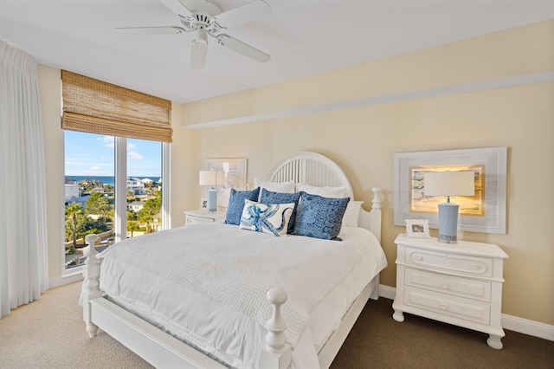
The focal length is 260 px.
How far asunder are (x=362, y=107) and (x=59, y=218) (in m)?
3.86

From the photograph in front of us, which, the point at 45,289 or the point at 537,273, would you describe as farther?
the point at 45,289

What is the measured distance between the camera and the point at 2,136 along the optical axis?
8.29ft

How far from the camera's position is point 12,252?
2605 mm

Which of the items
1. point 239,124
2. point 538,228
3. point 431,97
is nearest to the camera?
point 538,228

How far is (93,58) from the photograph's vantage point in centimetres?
278

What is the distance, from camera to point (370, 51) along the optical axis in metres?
2.59

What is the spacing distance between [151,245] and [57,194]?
6.56ft

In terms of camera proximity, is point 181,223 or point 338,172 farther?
point 181,223

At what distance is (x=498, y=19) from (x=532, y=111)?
2.78 ft

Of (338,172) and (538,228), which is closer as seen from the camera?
(538,228)

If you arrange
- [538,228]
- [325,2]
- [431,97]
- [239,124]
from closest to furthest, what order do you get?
[325,2] → [538,228] → [431,97] → [239,124]

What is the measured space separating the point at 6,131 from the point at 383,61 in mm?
3806

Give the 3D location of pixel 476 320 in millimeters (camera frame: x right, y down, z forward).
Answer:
(1629, 1106, 2158)

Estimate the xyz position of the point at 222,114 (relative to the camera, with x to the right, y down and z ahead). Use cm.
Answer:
(-82, -106, 402)

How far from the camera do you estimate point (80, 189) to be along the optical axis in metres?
3.45

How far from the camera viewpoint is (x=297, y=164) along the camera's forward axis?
351 centimetres

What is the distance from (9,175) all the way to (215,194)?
2.26 metres

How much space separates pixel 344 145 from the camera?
3.25 metres

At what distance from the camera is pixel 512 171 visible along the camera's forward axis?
2357 mm

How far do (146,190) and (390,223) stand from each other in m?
3.61

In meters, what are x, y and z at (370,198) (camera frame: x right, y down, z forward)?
(1.09, 0.17, 3.08)

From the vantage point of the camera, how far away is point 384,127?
2.97m
